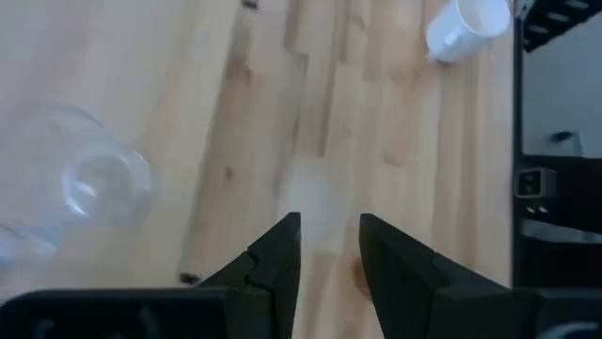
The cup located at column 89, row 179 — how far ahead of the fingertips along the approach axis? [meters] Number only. 0.130
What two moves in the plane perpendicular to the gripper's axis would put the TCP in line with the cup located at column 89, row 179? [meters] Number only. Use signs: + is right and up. [-0.183, -0.033]
